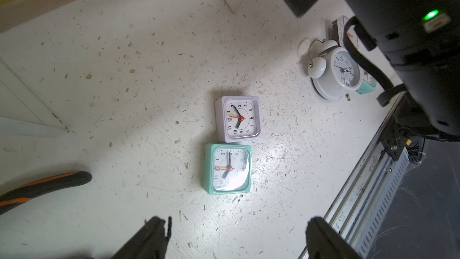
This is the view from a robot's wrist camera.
Distance from the end of the fingers to the glossy mint-green square clock, please.
a) 29.6 centimetres
b) 14.3 centimetres
b
